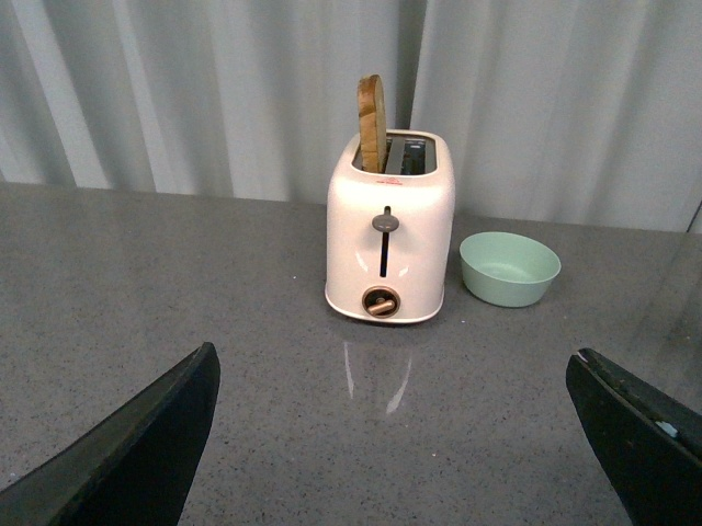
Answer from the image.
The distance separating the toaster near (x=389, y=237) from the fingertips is 31.5 cm.
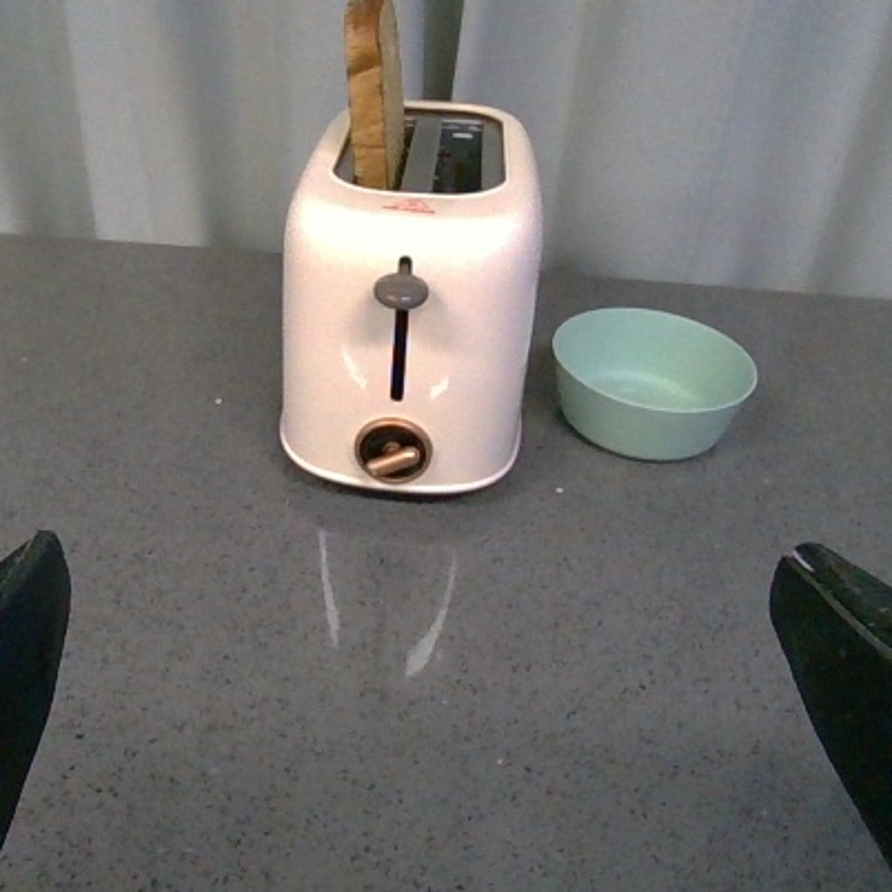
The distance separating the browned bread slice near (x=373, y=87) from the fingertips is 38.3 cm.
